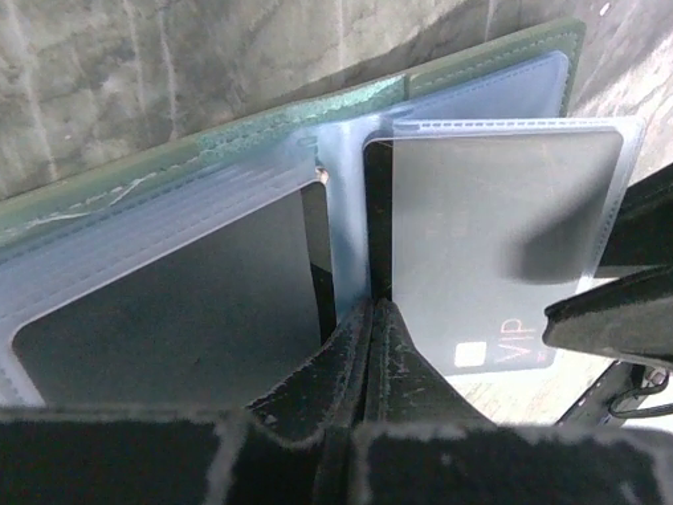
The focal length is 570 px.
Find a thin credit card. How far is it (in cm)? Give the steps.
Pixel: (485, 203)
Opposite edges: (371, 259), (601, 246)
Size in the image = sqrt((601 - 371)^2 + (259 - 246)^2) = 230 px
Real size: about 5.6 cm
Distance = focal length * real size / size in the image = 570 * 5.6 / 230 = 13.9 cm
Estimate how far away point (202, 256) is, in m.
0.100
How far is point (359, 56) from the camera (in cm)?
11.3
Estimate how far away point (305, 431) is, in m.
0.069
